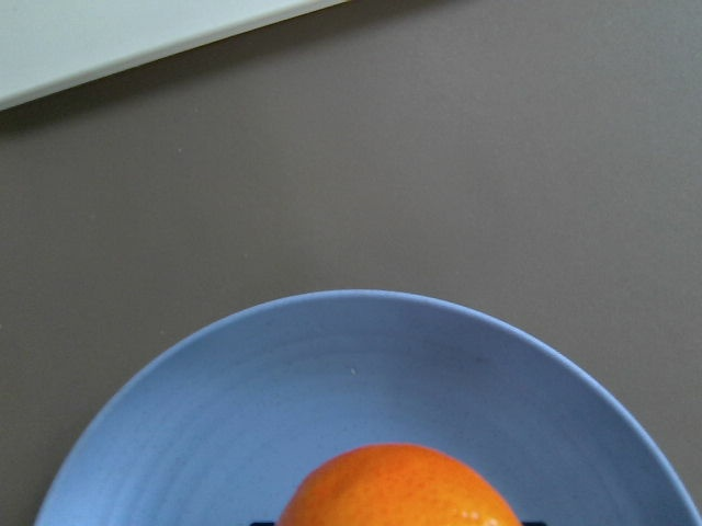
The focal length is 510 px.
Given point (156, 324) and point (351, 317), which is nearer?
point (351, 317)

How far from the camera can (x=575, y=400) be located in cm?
17.5

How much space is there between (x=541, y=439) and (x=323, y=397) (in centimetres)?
7.9

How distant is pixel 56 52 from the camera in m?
0.221

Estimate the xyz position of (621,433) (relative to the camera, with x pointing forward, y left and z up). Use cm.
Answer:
(17.2, -9.1, -5.9)

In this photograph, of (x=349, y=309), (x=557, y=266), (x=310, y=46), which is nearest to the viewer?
(x=349, y=309)

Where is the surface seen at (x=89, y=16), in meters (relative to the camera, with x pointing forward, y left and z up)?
(0.223, 0.116, 0.108)

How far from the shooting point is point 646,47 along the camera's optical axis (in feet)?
0.685

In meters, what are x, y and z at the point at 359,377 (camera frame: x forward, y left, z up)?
(0.186, -0.003, -0.043)

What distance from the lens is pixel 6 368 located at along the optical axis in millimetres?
208

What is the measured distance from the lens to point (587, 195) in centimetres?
20.1

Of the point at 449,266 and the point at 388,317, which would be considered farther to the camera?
the point at 449,266

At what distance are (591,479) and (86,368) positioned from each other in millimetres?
196

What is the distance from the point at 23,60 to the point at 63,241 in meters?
0.083

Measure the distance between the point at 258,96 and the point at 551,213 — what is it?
13.1 centimetres

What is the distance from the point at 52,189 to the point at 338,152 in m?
0.124

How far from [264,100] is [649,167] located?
159mm

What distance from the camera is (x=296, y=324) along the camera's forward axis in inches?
7.05

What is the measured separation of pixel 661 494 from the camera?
16.8cm

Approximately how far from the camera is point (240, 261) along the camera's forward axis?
208 mm

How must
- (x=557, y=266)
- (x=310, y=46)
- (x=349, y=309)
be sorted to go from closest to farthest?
(x=349, y=309) < (x=557, y=266) < (x=310, y=46)

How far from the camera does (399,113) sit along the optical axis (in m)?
0.212
